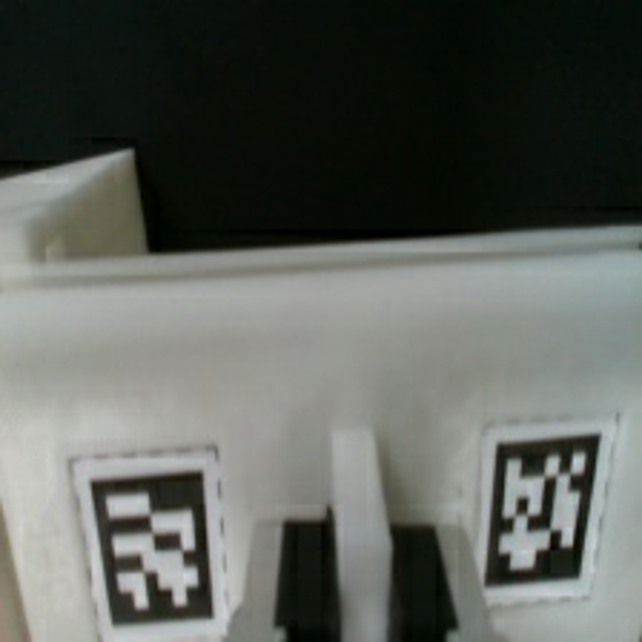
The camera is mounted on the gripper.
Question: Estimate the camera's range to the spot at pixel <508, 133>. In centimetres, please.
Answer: It's roughly 14.0 centimetres from the lens.

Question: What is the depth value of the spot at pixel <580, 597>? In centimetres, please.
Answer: About 12.1 centimetres.

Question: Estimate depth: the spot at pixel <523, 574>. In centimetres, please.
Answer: 11.8 centimetres from the camera.

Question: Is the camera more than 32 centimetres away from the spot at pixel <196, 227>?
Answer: No.

